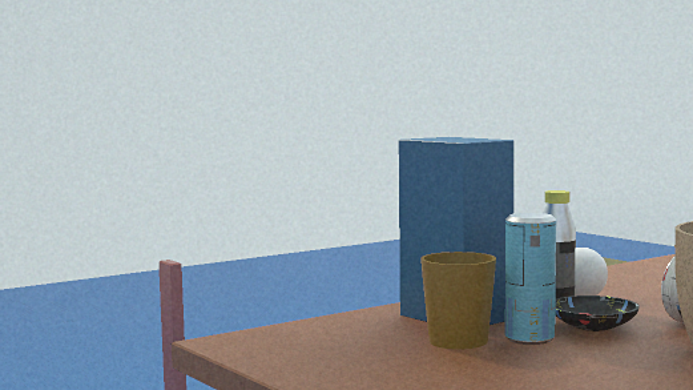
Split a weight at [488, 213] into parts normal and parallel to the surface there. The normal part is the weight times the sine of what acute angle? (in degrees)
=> 0 degrees
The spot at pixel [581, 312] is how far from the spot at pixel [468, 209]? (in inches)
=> 7.4 inches
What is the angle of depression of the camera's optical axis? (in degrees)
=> 6 degrees
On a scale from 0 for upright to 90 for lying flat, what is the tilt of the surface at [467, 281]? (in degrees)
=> 5 degrees
